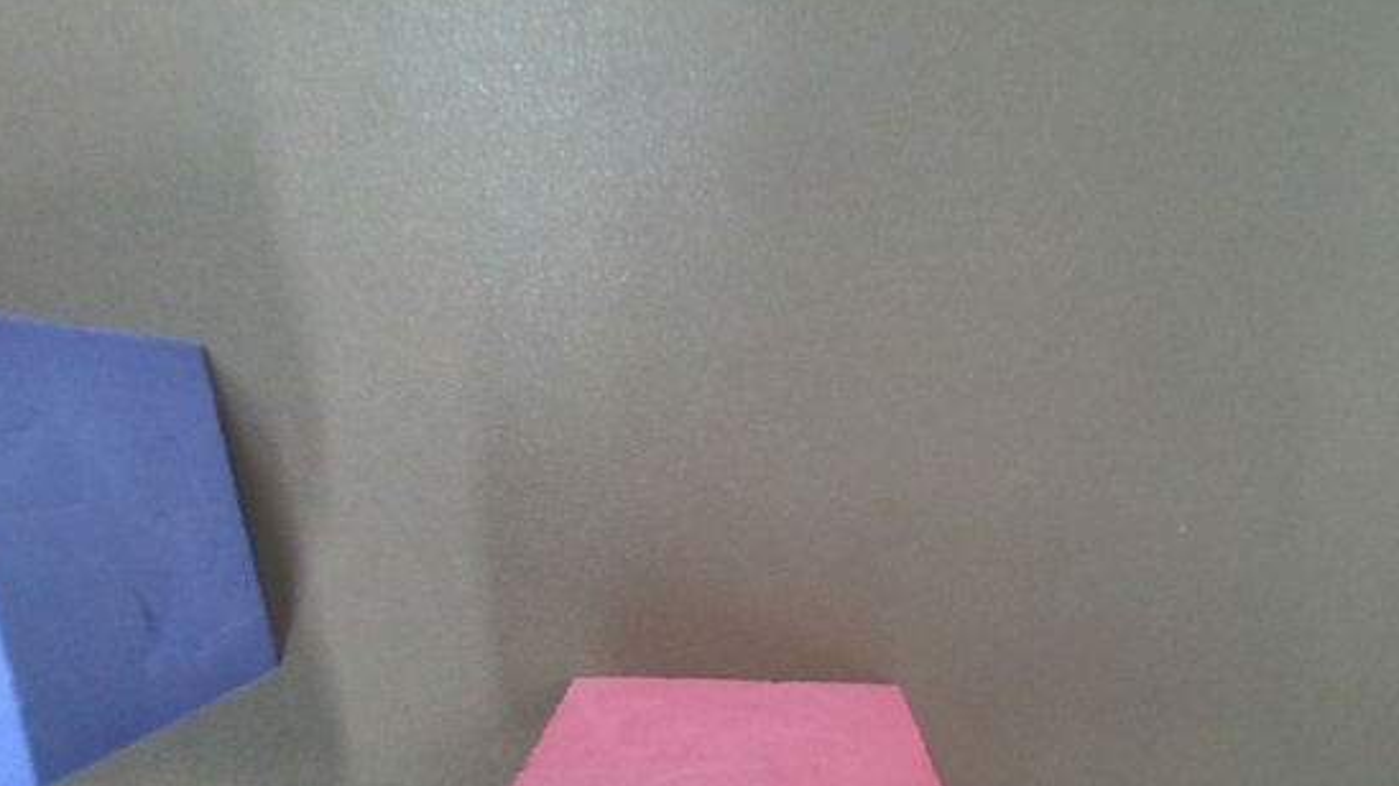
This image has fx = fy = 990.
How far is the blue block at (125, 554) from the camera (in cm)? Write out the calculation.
Real size ≈ 6.2 cm
Opposite edges: (125, 335), (125, 746)
Size in the image = 746 - 335 = 411 px
Distance from the camera = focal length × real size / size in the image = 990 × 6.2 / 411 = 14.9 cm
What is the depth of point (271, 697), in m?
0.178
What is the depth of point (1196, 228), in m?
0.174
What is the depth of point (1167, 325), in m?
0.176
